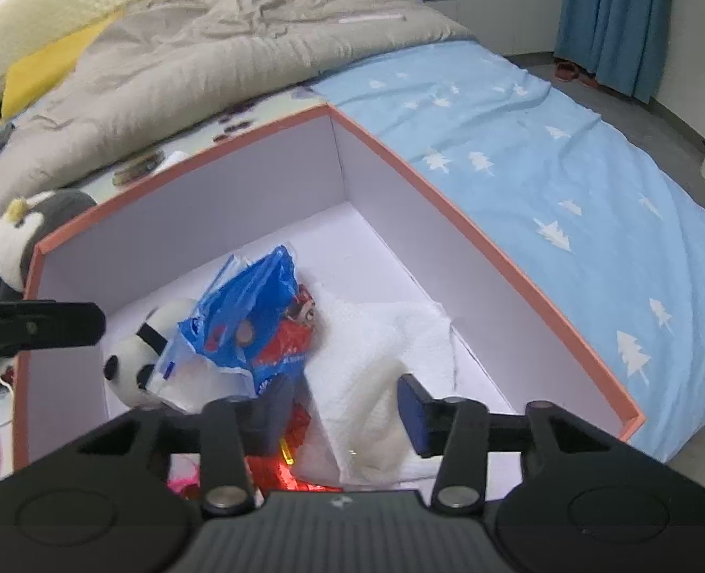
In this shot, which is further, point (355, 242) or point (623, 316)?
point (355, 242)

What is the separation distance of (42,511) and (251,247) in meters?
0.362

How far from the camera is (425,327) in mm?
301

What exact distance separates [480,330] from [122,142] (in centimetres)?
58.7

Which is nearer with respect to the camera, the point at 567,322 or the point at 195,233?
the point at 567,322

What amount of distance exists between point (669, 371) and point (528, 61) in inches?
82.51

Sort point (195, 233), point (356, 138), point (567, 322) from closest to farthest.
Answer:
point (567, 322)
point (356, 138)
point (195, 233)

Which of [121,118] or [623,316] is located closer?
[623,316]

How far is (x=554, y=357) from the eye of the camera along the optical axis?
0.179 metres

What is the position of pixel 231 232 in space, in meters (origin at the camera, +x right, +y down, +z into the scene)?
(-0.119, -0.054, 0.375)

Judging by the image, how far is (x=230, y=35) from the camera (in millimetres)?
691

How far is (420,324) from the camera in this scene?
0.304 meters

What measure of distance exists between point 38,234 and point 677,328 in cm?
64.3

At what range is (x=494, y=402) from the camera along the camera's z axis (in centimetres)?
25.7

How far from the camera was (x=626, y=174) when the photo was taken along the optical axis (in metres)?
0.398

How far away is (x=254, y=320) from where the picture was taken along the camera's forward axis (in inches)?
10.51

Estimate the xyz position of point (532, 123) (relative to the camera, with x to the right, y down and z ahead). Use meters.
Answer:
(0.253, -0.228, 0.478)

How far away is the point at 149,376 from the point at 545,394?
0.261 meters

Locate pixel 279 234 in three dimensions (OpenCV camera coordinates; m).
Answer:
(-0.074, -0.053, 0.396)

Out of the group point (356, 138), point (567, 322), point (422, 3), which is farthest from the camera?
point (422, 3)

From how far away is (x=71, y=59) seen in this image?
110.8 cm

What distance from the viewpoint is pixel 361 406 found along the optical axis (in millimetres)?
252

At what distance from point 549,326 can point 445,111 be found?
42.6 cm
